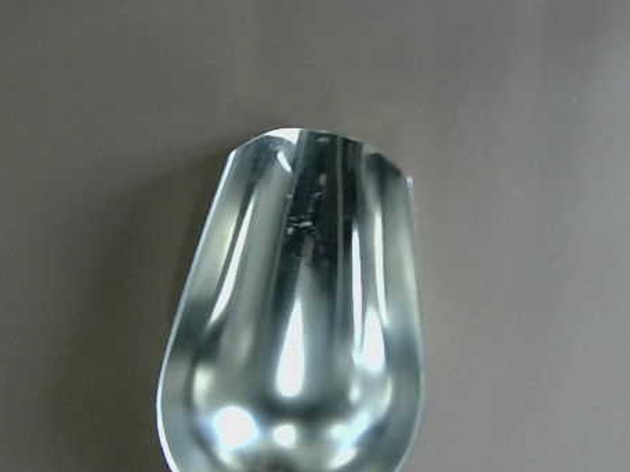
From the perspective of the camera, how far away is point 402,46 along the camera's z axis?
252mm

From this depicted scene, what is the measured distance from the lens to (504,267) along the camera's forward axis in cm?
27.2

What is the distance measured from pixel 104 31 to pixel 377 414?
183mm

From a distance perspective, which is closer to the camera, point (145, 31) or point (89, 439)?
point (145, 31)

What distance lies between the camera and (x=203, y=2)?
0.242m

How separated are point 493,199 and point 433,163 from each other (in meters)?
0.031

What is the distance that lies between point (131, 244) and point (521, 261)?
6.37 inches

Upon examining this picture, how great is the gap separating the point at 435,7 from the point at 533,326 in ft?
0.468

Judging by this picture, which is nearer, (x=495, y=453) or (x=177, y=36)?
(x=177, y=36)

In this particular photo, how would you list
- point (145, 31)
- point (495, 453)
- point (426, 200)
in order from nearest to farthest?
point (145, 31), point (426, 200), point (495, 453)

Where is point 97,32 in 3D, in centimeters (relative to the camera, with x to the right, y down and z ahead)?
(-8.1, -7.6, 24.1)

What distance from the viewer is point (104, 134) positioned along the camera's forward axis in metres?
0.248

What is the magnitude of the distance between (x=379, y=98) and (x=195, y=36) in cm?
7.5

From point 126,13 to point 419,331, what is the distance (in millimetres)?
170

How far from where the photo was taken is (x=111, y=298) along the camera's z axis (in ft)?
0.847

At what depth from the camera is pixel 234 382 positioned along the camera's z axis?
0.250 m

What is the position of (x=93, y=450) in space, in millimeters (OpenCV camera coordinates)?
(-90, 87, 268)

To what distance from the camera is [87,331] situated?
260 millimetres

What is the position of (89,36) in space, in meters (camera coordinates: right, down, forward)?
(-0.084, -0.075, 0.241)

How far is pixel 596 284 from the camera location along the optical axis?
0.277m

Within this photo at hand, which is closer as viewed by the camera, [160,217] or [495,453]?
[160,217]

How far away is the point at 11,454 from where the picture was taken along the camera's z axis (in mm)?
265

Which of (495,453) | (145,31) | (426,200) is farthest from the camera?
(495,453)
